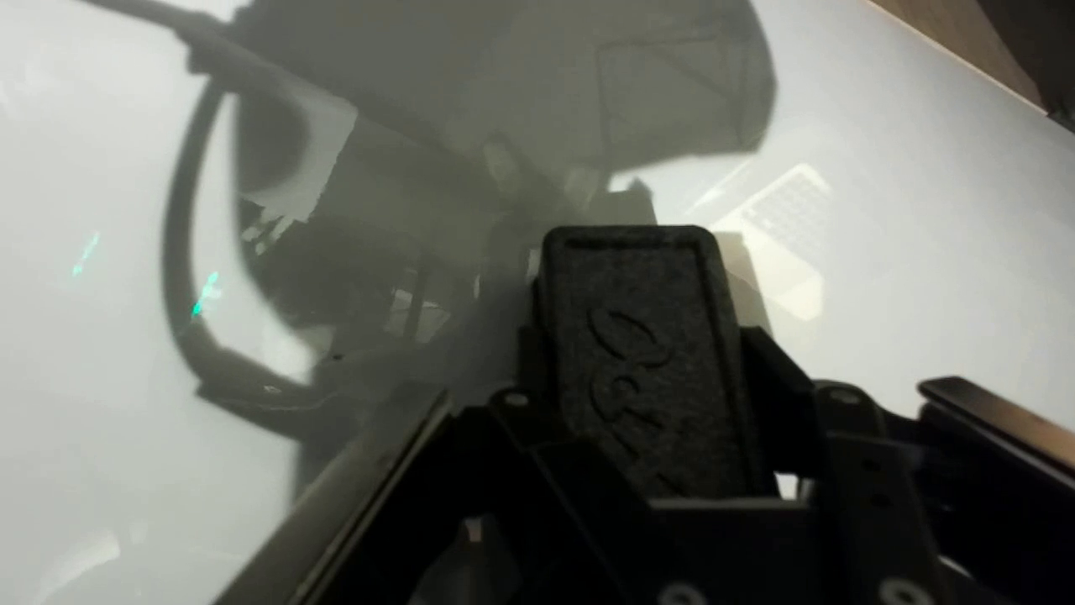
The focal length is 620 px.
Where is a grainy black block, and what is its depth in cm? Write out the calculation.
Pixel: (636, 313)
Opposite edges: (551, 387), (739, 344)
Span in the image = √((739 − 551)² + (387 − 344)²) = 193 px
True span ≈ 4.8 cm
Distance = focal length × true span ÷ span in the image = 620 × 4.8 ÷ 193 = 15.4 cm
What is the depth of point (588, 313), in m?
0.155
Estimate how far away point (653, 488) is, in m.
0.129
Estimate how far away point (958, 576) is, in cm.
8.0
